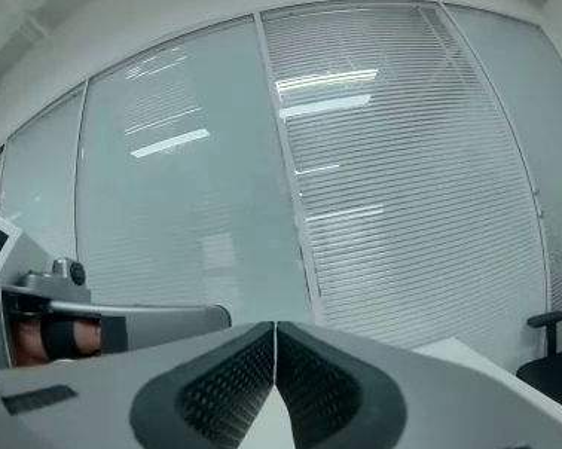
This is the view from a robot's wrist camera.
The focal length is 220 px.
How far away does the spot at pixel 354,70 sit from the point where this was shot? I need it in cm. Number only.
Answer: 79.9
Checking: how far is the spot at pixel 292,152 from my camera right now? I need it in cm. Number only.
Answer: 80.3
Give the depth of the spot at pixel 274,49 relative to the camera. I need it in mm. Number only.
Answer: 835
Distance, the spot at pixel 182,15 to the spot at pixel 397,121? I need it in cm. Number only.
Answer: 127.4
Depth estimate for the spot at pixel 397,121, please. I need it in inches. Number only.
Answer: 30.4
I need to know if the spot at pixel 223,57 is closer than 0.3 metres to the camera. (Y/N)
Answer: N
